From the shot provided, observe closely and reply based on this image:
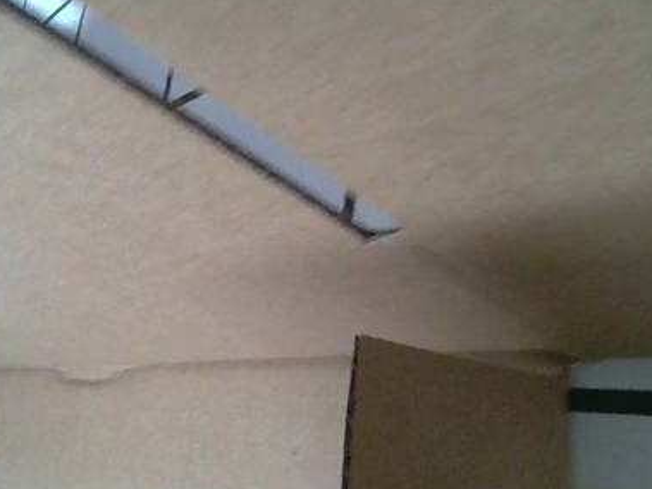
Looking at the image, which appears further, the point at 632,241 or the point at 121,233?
the point at 121,233

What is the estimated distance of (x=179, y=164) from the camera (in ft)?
0.26

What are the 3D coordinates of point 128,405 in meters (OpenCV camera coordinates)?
(-0.065, 0.053, 0.217)

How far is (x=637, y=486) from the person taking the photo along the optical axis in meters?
0.11

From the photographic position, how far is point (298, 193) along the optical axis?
0.270 ft

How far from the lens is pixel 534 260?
3.44 inches

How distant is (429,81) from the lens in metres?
0.06

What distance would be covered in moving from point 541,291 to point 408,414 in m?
0.03

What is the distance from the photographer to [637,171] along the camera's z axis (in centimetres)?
6.5

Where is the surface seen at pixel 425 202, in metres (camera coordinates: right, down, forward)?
(0.011, -0.005, 0.079)

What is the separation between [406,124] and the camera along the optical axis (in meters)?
0.07

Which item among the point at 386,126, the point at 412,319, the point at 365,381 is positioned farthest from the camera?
the point at 412,319

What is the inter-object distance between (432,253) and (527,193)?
0.071 ft

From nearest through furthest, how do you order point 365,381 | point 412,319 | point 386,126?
point 386,126 → point 365,381 → point 412,319

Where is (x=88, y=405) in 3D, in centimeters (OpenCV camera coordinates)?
(-8.5, 5.8, 23.6)

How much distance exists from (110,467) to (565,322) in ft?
0.54

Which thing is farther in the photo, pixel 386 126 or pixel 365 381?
pixel 365 381

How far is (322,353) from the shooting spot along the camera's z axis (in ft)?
0.51

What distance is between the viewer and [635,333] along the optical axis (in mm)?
104

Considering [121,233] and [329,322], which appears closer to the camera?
[121,233]

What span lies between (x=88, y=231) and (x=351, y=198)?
47 millimetres

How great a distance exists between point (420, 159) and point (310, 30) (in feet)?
0.07
